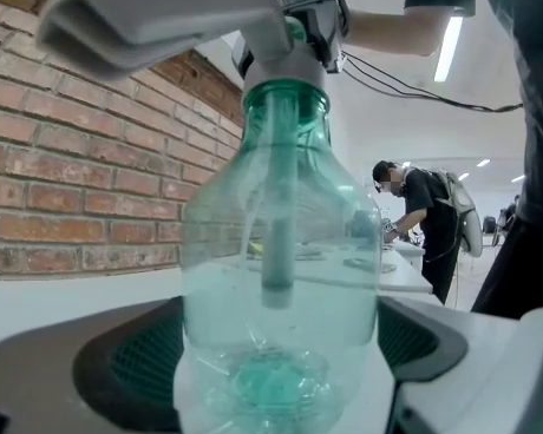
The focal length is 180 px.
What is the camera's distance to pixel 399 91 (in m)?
1.701

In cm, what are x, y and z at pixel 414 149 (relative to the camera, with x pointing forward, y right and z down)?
(221.6, 225.5, -107.2)

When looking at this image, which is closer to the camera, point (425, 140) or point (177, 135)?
point (177, 135)

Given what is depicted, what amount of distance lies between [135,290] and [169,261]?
17.4 cm

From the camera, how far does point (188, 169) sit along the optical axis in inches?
19.64

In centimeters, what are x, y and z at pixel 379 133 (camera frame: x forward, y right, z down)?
(234.2, 167.4, -130.3)

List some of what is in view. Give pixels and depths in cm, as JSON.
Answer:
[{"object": "bottle", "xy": [280, 265], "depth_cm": 6.2}]

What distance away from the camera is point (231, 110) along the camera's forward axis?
644mm

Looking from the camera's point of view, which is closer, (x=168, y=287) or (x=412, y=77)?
(x=168, y=287)

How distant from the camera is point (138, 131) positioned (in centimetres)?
36.2

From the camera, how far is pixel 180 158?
471 mm

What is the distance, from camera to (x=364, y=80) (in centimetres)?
180.8

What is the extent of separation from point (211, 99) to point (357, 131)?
8.729 ft

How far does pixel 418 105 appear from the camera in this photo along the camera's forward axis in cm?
187.5

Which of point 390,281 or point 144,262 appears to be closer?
point 390,281

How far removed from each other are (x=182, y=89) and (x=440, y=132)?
134.29 inches

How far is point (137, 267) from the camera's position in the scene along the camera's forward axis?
0.368 meters

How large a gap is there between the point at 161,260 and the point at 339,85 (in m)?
2.703
